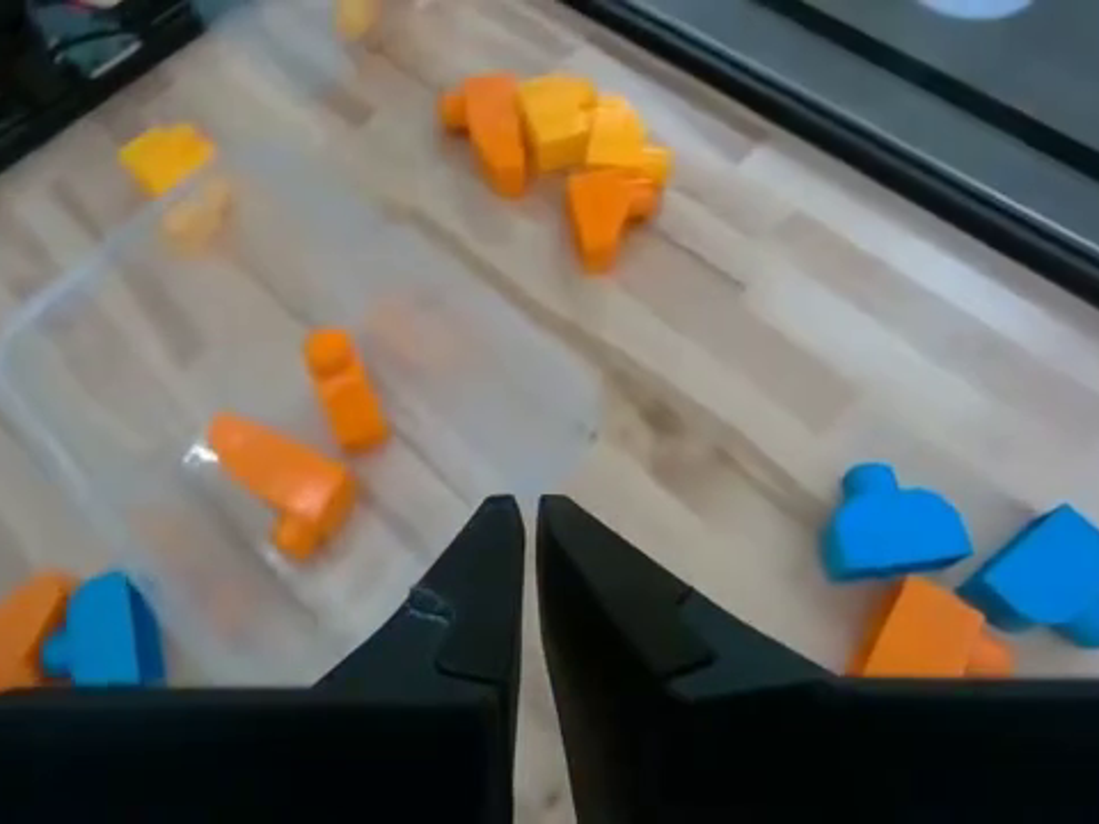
Input: is the small yellow block at (170,149) closer to the camera than the blue block at (894,529) or farther? one word please
Output: farther
Input: Looking at the picture, would you say the orange block at (333,365) is left or right of the blue block at (894,529)?
Output: left
Input: Is the orange block at (333,365) down or up from the blue block at (894,529), going by the image?
Output: up
Input: Based on the image, is the small yellow block at (170,149) less than 4 cm across?
Output: No.
Input: i want the small yellow block at (170,149) where the orange block at (333,365) is. how far left/right, up/down and forward/back in camera terms? I need it in centimetres. Roughly is fine.
Output: right: 15, down: 17, back: 12
Input: Would you say the blue block at (894,529) is narrower than 3 cm?
Output: No.
